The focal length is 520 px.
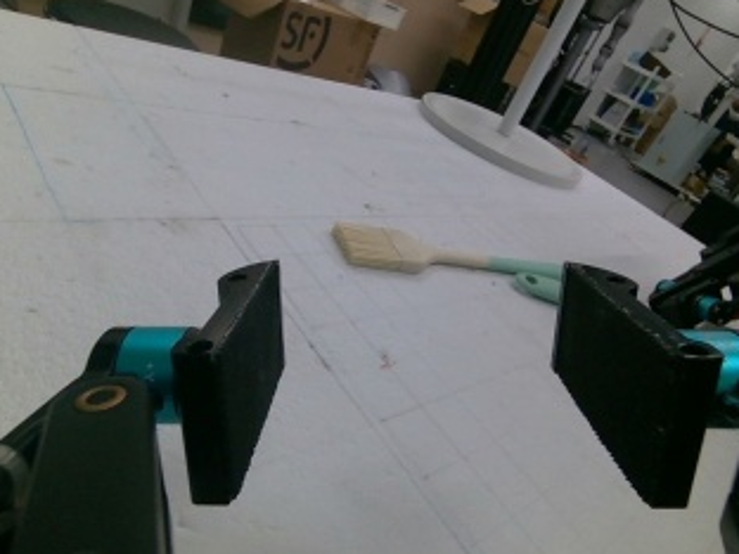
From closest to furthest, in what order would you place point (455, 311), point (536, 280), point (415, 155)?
point (455, 311)
point (536, 280)
point (415, 155)

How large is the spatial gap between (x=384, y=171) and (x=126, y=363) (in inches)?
12.85

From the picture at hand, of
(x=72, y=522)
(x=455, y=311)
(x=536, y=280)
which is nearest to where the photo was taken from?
(x=72, y=522)

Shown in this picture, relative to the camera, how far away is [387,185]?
1.184 feet

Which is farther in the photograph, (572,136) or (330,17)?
(572,136)

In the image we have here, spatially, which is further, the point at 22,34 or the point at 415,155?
the point at 415,155

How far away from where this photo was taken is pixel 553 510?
176mm

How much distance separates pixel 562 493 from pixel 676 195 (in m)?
4.242

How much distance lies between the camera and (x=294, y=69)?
1.867 meters

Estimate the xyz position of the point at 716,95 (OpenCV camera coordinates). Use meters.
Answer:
(2.490, -1.300, 3.641)

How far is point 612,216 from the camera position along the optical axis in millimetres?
541

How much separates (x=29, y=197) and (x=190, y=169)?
0.083m

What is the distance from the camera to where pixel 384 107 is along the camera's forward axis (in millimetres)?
535

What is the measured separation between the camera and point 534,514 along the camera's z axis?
17.1 cm

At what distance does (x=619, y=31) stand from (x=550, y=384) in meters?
4.192

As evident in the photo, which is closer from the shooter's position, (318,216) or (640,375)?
(640,375)

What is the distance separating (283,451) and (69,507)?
0.111m

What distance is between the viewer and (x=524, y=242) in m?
0.374

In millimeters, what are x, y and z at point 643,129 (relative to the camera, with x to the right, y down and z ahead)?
(2088, -1130, 3887)

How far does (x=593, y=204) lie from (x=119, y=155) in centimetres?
46.8

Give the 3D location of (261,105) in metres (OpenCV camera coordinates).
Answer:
(-0.083, -0.132, 0.396)

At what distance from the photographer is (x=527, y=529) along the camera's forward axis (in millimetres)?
165

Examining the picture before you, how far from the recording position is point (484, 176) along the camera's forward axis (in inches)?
18.63
